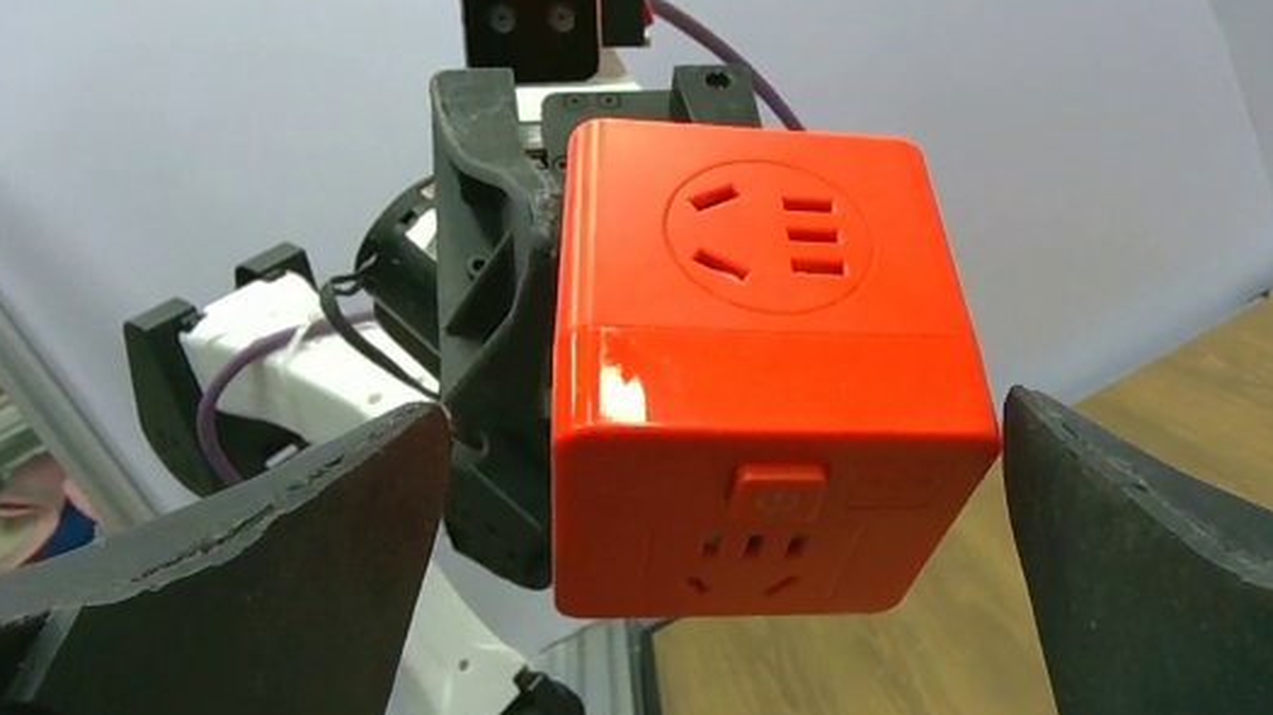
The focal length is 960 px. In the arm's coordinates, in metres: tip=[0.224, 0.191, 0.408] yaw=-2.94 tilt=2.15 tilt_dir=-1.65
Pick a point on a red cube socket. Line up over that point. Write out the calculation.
Red cube socket: pixel (777, 430)
Spot straight below the gripper: (722, 416)
Error right in the image ≈ 0.011 m
Error up in the image ≈ -0.027 m
Image right, in the arm's axes = (cos(yaw), sin(yaw)) = (cos(-2.94), sin(-2.94)) = (-0.980, -0.200)
Image up, in the arm's axes = (-sin(yaw), cos(yaw)) = (0.200, -0.980)
Move = error right * image right + error up * image up = 0.011 * (-0.980, -0.200) + (-0.027) * (0.200, -0.980) = (-0.016, 0.024) m
Target = tip + move = (0.224, 0.191) + (-0.016, 0.024) = (0.208, 0.215) m
Length of the move = sqrt((-0.016)^2 + 0.024^2) = 0.029 m
Already lined up (within 0.02 m)? 0.029 >= 0.02, so no
